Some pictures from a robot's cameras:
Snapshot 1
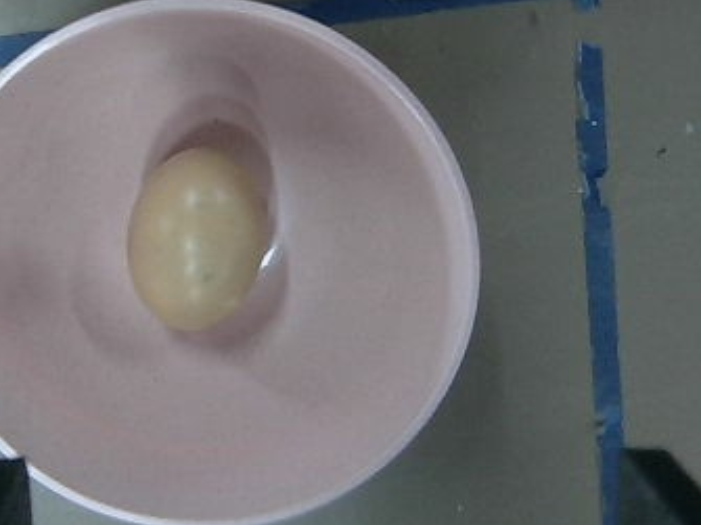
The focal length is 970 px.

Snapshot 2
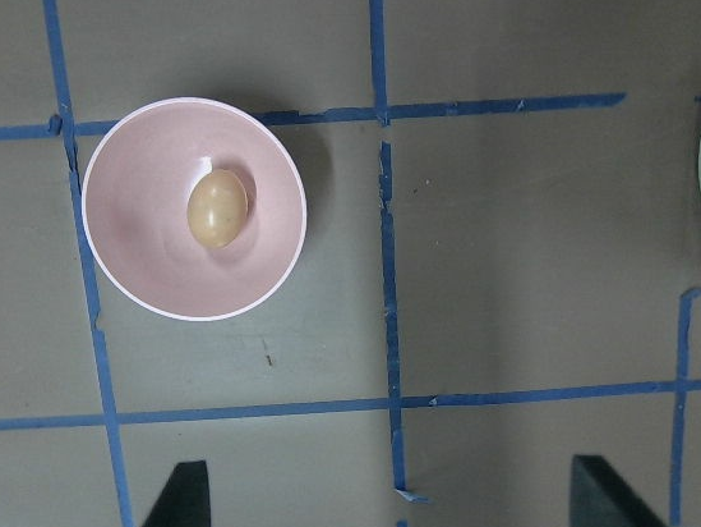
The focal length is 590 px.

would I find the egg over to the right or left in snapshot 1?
left
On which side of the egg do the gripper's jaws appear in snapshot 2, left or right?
right
